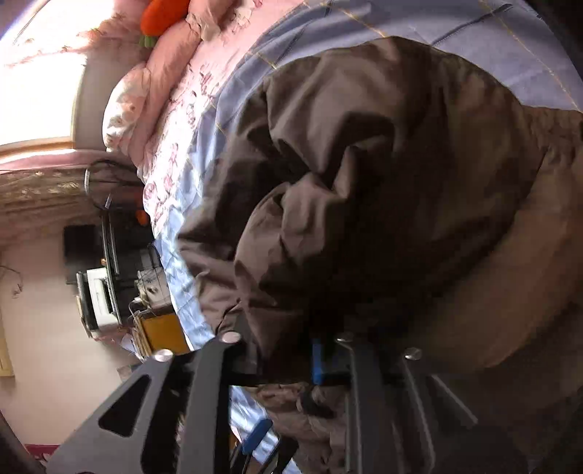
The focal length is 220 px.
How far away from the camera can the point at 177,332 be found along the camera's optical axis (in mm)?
1205

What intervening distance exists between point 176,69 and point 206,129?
458 mm

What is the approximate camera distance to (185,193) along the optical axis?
0.509m

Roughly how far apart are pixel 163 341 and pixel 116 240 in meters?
0.874

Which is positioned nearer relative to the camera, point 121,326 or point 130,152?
point 130,152

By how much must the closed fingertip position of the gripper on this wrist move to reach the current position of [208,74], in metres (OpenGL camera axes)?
(-0.205, 0.452, -0.302)

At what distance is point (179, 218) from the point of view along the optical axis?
549mm

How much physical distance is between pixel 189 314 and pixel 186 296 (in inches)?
2.43

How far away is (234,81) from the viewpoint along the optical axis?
1.130ft

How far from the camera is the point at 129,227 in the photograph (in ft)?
4.705

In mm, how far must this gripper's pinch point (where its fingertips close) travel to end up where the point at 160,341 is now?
1391

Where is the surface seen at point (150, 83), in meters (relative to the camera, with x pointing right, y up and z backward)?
(-0.532, 0.596, -0.583)

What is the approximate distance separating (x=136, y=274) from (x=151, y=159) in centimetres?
105.7

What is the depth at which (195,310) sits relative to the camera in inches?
22.02

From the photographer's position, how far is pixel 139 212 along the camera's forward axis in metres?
1.354

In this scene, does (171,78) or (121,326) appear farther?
(121,326)

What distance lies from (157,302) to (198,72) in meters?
1.365

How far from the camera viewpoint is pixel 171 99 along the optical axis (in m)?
0.620

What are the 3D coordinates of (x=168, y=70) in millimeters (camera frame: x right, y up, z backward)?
(-435, 604, -549)

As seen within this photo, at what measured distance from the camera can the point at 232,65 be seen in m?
0.357

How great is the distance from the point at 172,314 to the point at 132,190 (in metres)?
0.899

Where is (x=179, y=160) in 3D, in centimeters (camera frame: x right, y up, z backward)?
(-29.7, 21.1, -53.4)

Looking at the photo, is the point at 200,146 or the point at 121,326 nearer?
the point at 200,146

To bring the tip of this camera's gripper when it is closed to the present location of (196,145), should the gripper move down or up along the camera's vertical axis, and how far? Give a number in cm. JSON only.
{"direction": "up", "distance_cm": 24.4}

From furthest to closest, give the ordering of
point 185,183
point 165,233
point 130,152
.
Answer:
point 130,152 > point 165,233 > point 185,183

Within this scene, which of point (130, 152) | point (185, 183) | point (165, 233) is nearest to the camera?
point (185, 183)
